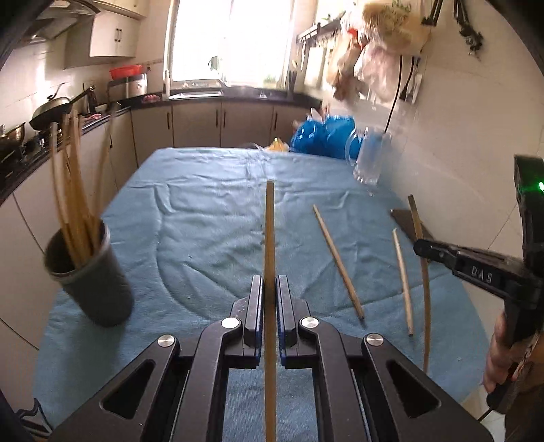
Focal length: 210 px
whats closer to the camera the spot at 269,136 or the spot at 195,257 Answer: spot at 195,257
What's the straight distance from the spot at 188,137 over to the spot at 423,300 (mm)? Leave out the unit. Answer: 1617
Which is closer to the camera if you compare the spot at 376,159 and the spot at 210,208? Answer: spot at 210,208
